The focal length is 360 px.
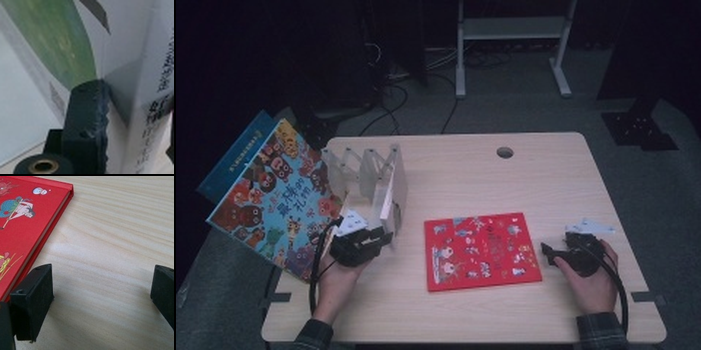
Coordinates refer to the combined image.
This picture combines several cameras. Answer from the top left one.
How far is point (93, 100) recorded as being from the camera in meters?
0.09

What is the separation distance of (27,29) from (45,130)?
4.9 centimetres

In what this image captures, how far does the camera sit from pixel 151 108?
3.62 inches

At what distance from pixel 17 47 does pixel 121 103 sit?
0.12 m

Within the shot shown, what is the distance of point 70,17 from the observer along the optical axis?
108 mm

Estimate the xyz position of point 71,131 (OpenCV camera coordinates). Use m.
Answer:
(-0.003, 0.009, 0.077)

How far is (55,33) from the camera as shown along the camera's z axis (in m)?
0.13

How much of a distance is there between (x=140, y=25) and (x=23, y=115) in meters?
0.12

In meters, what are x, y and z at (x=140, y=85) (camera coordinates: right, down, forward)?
(0.013, 0.000, 0.084)

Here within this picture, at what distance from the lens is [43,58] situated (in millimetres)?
165

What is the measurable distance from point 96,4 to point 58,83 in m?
0.07

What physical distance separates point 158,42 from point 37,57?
0.341 ft

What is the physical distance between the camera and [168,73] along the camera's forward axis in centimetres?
8.5

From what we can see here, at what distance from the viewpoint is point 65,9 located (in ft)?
0.36

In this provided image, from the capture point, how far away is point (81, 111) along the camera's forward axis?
8.4 centimetres

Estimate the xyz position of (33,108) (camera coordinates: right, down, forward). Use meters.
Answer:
(-0.026, 0.011, 0.181)

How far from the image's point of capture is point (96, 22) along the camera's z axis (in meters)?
0.09

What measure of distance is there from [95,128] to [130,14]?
0.03m
